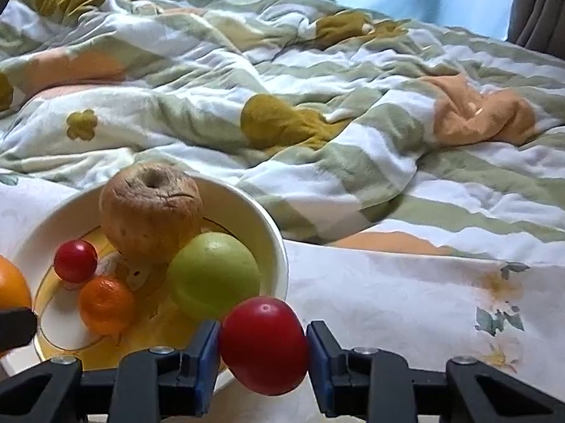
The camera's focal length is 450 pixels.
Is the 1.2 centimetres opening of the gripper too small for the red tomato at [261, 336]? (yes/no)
Yes.
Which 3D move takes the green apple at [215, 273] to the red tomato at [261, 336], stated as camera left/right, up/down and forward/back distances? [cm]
Right: 2.6 centimetres, down: 0.5 centimetres and back: 12.4 centimetres.
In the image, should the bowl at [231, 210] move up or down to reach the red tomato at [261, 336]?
Down.
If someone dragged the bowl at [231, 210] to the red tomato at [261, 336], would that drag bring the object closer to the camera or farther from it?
Closer.
